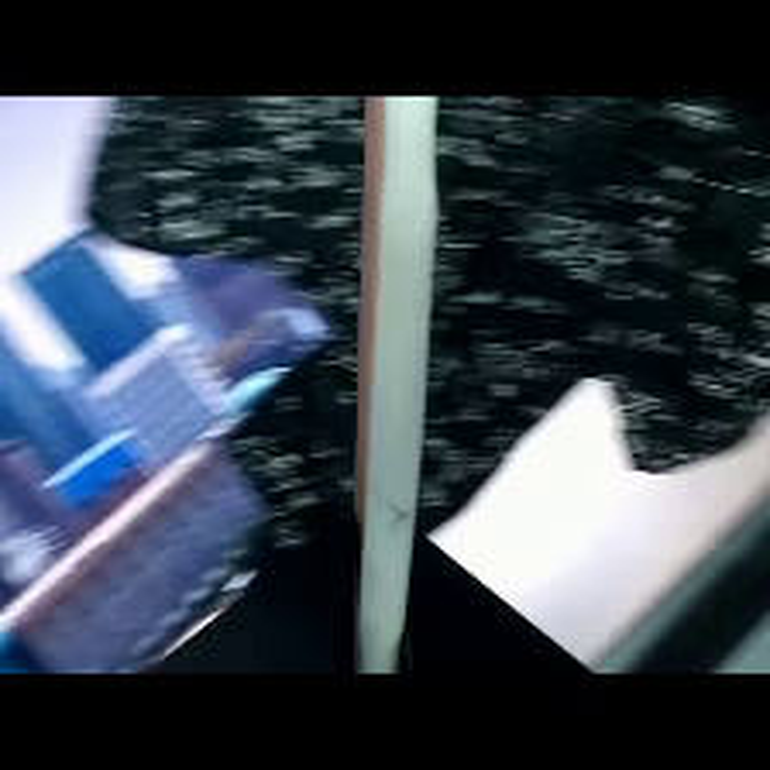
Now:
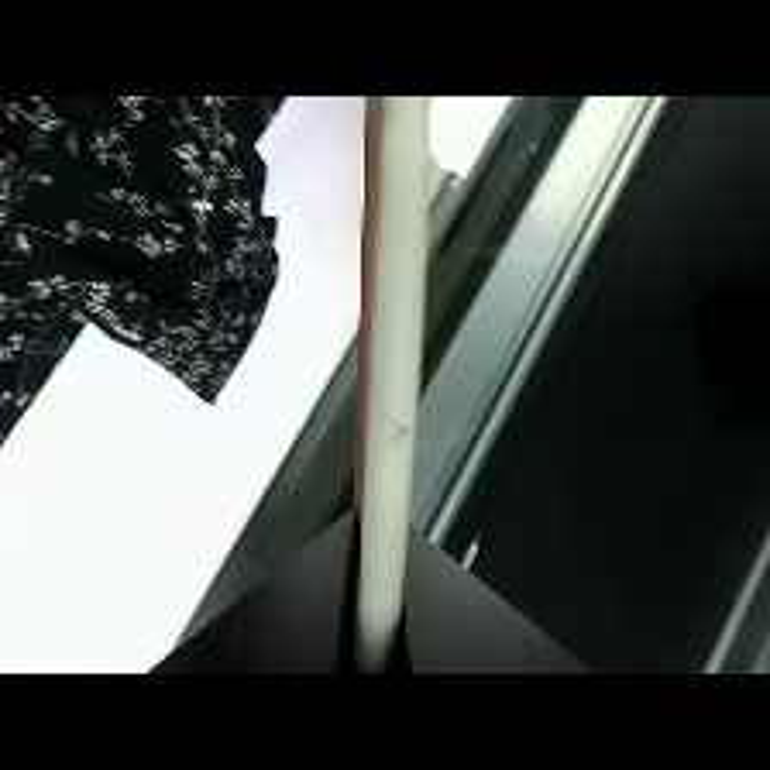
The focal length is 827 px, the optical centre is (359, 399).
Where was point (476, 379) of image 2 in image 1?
out of view
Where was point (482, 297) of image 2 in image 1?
out of view
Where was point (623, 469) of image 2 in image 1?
out of view
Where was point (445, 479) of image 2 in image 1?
out of view
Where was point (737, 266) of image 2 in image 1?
out of view
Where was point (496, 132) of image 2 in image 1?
out of view
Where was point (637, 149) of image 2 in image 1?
out of view
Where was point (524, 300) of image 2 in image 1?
out of view
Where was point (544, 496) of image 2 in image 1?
out of view
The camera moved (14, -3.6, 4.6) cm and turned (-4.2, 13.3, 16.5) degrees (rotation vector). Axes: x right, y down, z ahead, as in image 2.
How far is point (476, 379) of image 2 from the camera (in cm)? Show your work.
Same point in image 1: out of view, so can't triangulate
Depth ≈ 39.3 cm
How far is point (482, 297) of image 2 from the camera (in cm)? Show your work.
Same point in image 1: out of view, so can't triangulate
Depth ≈ 40.3 cm
